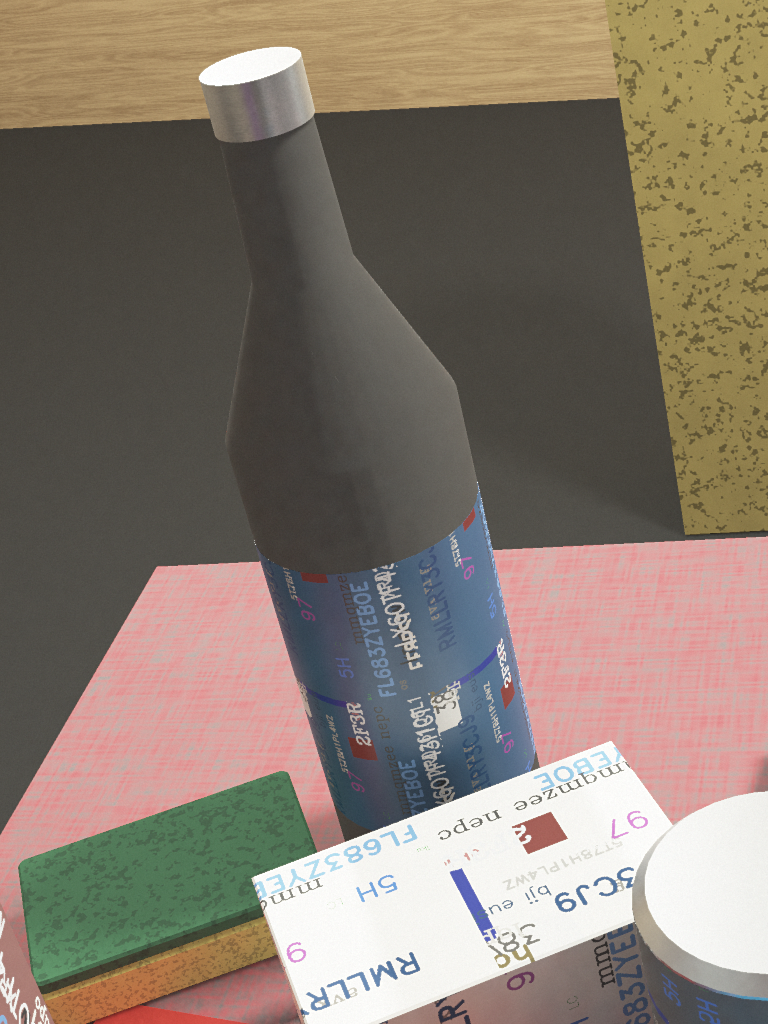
Q: Depth of point (553, 979) from the viewer?
a: 182.0 inches b: 42.1 inches c: 87.5 inches d: 20.2 inches
A: d
Q: For this photo, is point (45, 219) or the sponge seen at (158, 899) closer to the camera?
a: the sponge seen at (158, 899) b: point (45, 219)
A: a
Q: Estimate how far point (365, 612) lies from the sponge seen at (158, 899) in the physical scene.
a: 3.7 inches b: 5.8 inches
A: b
Q: nearer the camera? the bottle seen at (358, 485) or point (322, 839)
a: point (322, 839) b: the bottle seen at (358, 485)
A: b
Q: From where the camera sits, does point (636, 7) lie nearer than point (447, 417)?
a: Yes b: No
A: b
